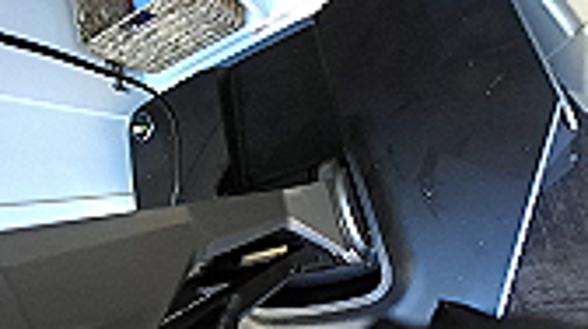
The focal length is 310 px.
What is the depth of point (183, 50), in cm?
74.0
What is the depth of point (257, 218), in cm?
20.7
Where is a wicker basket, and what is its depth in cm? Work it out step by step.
Pixel: (155, 36)
Endpoints: (82, 36), (222, 36)
Apparent size = 222 - 82 = 140 px
True size ≈ 30.1 cm
Distance from the camera = focal length * true size / apparent size = 310 * 30.1 / 140 = 66.7 cm
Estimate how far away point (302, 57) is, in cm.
50.4
